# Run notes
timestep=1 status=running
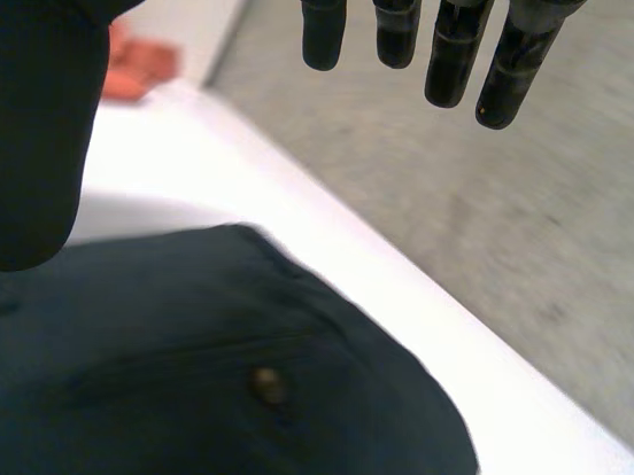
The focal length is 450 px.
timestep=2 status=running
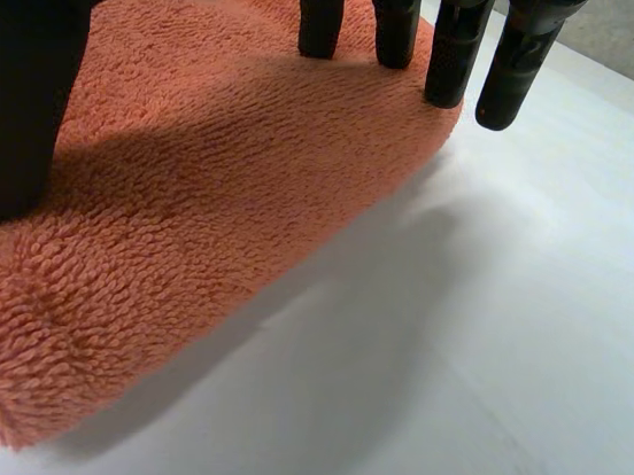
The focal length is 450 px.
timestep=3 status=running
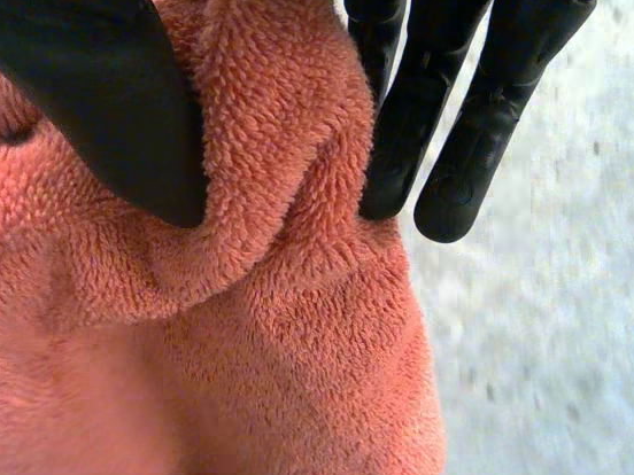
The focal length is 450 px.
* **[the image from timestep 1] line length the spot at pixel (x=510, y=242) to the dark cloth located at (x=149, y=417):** 54 cm
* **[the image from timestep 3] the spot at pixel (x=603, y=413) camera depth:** 42 cm
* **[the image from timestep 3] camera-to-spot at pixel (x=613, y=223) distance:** 44 cm
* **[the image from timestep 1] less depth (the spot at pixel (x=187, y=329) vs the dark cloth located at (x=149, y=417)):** the dark cloth located at (x=149, y=417)
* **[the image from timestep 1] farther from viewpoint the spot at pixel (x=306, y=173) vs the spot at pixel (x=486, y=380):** the spot at pixel (x=306, y=173)
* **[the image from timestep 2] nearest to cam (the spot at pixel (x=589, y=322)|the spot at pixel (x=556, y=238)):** the spot at pixel (x=589, y=322)
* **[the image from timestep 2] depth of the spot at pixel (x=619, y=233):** 23 cm
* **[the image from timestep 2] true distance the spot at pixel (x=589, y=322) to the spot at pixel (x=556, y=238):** 5 cm
